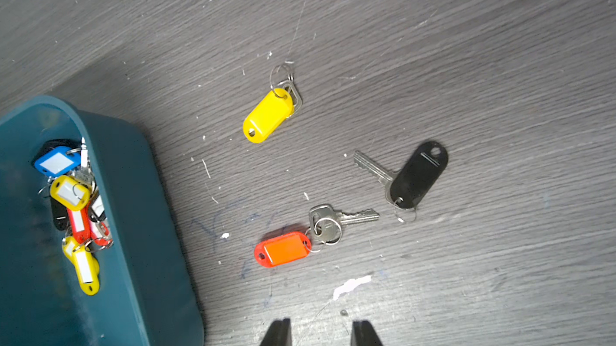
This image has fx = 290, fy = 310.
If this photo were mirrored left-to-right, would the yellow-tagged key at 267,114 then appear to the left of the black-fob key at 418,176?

no

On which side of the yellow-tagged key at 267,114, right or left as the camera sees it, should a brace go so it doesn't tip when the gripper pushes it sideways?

left

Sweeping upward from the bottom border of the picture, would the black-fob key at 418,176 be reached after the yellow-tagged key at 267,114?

no

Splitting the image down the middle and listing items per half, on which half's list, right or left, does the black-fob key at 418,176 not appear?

left

